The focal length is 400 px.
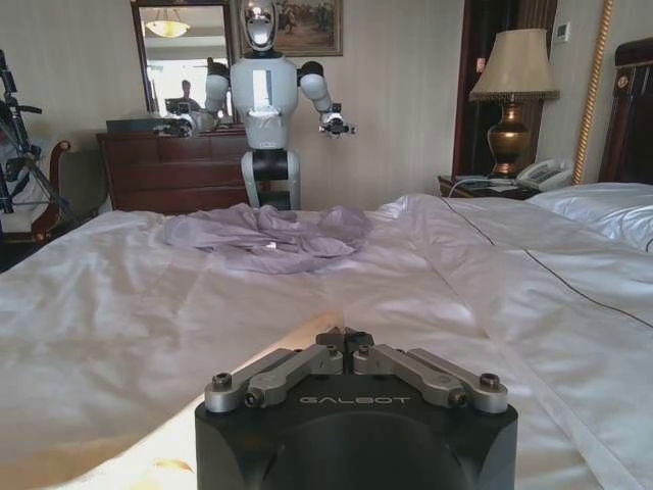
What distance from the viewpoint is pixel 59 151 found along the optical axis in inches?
96.71

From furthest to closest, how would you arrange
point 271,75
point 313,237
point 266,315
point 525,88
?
point 525,88
point 271,75
point 313,237
point 266,315

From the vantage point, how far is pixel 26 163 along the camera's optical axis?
1.678 metres

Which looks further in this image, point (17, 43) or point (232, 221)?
point (17, 43)

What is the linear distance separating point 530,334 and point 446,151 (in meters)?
3.085

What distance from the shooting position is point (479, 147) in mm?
3284

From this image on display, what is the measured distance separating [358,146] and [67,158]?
6.975 ft

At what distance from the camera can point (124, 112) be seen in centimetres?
310.2

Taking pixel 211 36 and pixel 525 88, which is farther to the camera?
pixel 211 36

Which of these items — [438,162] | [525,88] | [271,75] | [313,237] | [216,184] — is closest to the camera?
[313,237]

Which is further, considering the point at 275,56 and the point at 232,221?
the point at 275,56

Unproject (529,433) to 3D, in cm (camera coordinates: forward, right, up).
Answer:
(44.8, 23.4, -21.0)

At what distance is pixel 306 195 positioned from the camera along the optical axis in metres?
3.474

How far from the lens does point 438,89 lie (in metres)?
3.260

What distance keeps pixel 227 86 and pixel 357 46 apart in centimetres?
180.1

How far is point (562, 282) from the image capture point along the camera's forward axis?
2.303 feet

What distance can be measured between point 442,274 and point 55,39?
3428mm

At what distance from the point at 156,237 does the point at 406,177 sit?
103.97 inches

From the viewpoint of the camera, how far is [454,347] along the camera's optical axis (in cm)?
60.3

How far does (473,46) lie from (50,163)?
310.1cm

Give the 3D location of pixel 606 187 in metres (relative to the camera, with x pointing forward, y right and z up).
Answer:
(1.428, 1.023, 0.218)

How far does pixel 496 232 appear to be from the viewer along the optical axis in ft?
3.442

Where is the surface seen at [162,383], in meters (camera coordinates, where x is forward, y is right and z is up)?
(0.552, -0.221, -0.188)
